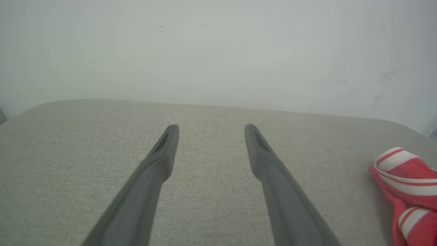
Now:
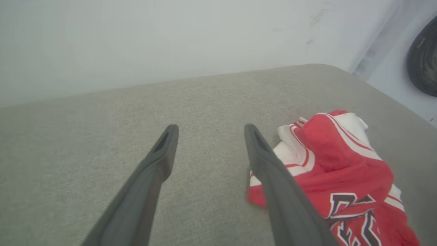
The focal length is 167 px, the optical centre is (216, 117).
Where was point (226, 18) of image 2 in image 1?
[296, 64]
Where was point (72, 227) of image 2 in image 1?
[159, 203]
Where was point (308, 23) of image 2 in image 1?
[378, 79]
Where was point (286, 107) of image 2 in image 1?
[357, 153]
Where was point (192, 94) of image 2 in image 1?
[260, 122]
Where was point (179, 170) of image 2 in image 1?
[251, 183]
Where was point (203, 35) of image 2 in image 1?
[272, 75]
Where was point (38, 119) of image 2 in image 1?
[138, 113]
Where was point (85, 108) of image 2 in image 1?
[173, 114]
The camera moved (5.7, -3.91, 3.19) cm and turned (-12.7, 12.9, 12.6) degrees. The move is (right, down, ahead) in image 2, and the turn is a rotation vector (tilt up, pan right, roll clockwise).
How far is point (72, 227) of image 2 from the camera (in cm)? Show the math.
Same point in image 1: (159, 203)
Lens distortion: too large to triangulate
Depth by eye ≈ 16.5 cm
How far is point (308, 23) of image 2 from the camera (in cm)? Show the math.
Same point in image 1: (378, 79)
Lens distortion: too large to triangulate
Depth by eye ≈ 62.2 cm
